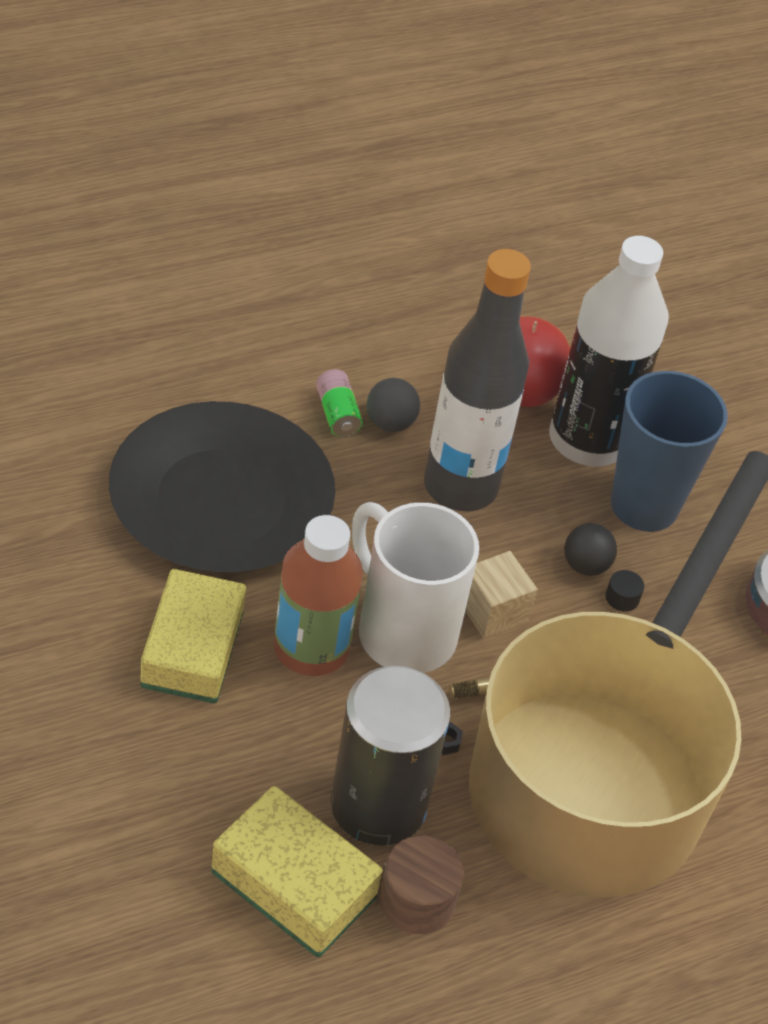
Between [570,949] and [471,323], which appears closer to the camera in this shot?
[570,949]

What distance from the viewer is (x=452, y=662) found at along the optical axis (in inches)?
55.63

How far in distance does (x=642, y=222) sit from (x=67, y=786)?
30.36 inches

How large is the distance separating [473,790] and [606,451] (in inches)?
13.38

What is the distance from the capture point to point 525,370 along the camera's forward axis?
55.71 inches

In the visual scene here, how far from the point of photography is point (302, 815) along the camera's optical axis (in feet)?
4.17

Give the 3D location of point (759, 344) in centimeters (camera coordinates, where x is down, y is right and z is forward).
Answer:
(-14.3, 32.1, 166.8)

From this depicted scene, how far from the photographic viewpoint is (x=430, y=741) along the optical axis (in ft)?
4.01

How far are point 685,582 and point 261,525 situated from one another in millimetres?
326

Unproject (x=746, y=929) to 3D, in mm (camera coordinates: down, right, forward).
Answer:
(278, 241, 1298)

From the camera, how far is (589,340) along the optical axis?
146.6cm

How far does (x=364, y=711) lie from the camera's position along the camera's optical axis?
1.23 meters

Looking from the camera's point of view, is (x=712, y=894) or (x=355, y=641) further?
(x=355, y=641)

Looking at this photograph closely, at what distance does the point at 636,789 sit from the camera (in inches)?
53.34

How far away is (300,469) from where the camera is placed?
150.1 centimetres

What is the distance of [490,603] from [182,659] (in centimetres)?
22.6

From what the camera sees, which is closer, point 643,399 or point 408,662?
point 408,662
